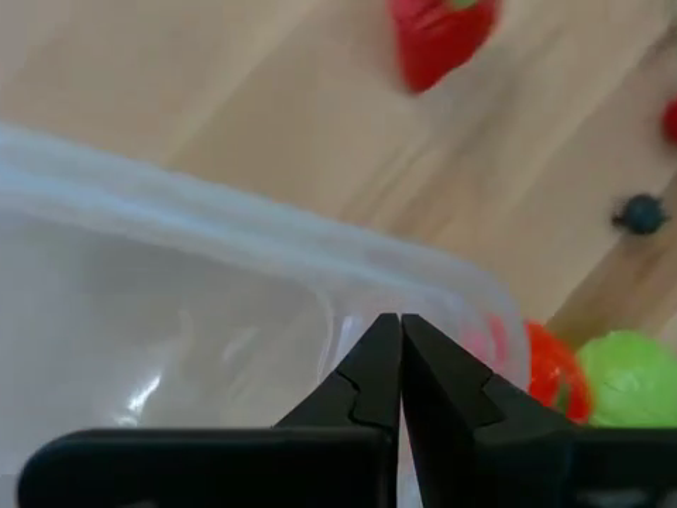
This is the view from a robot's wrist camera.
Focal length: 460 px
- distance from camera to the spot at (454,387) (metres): 0.067
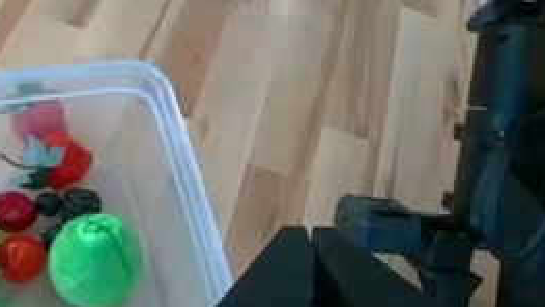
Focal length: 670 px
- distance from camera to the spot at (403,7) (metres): 0.557
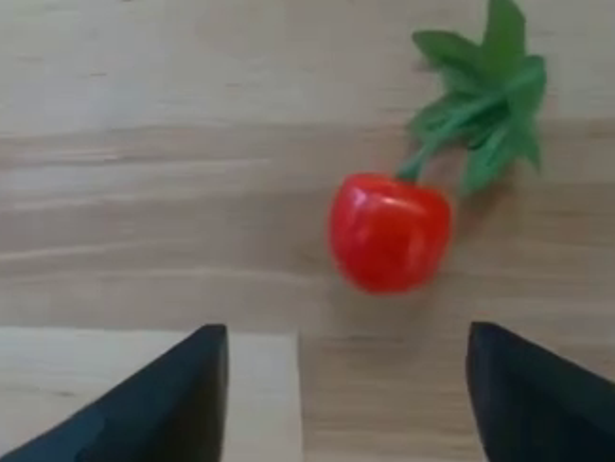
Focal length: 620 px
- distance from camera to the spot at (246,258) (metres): 0.152
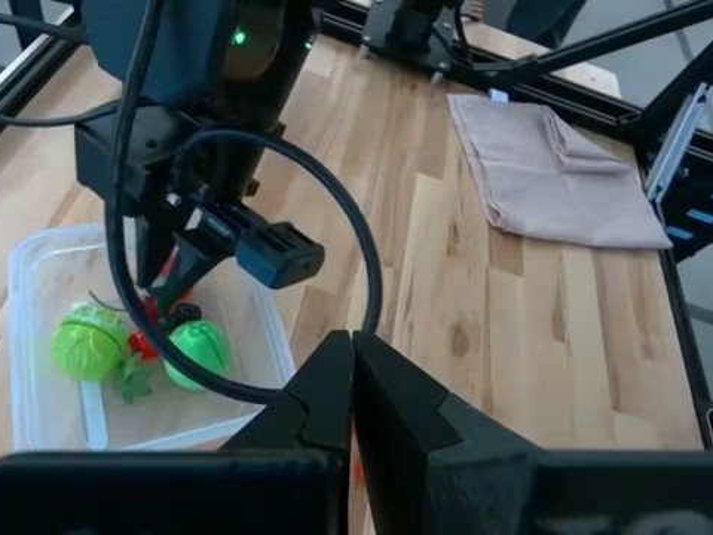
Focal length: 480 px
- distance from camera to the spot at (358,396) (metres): 0.087
